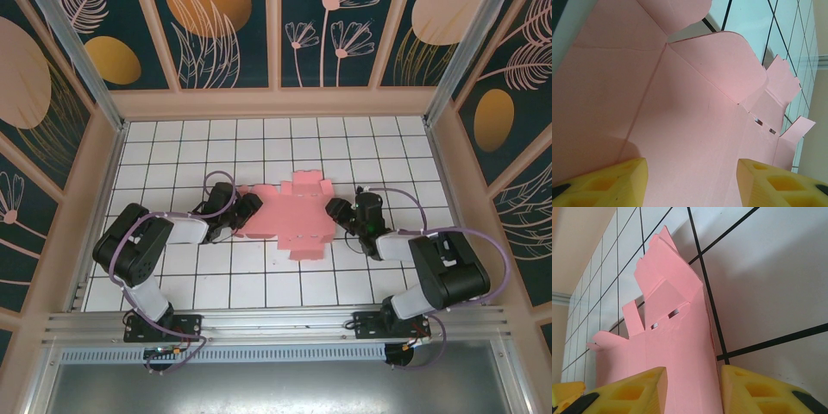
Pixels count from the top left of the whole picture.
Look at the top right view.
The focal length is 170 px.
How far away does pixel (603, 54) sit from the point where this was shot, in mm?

78 mm

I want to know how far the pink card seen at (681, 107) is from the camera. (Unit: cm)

11.9 cm

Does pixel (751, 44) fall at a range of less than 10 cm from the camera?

no

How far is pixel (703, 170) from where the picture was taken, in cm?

14.7 cm

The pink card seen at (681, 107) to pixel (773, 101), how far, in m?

0.197 m

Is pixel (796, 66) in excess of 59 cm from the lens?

no

